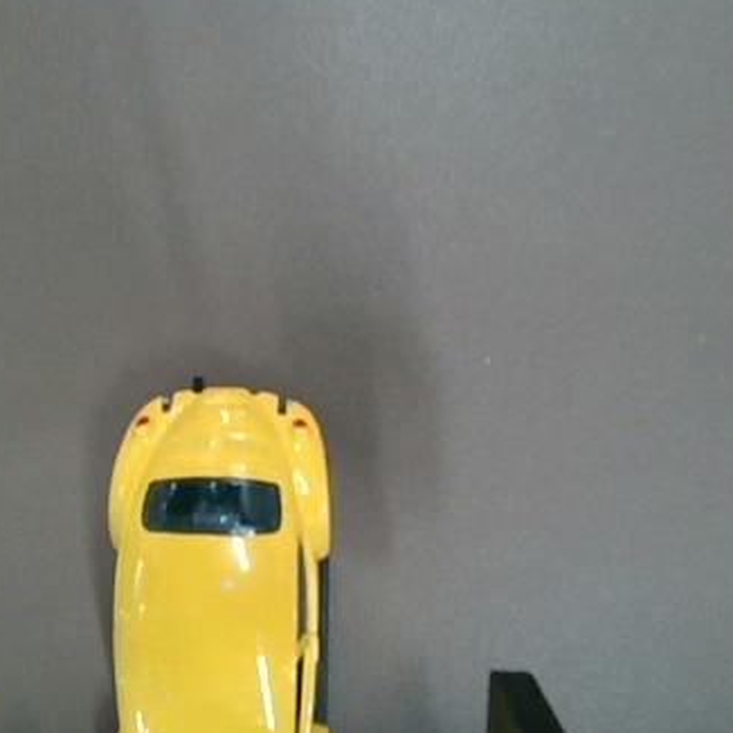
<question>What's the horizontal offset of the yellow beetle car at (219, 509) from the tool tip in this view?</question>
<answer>0.004 m left.</answer>
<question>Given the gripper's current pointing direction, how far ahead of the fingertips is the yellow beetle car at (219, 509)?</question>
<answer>0.010 m.</answer>
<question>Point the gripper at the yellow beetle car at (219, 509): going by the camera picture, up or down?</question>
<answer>Up.</answer>
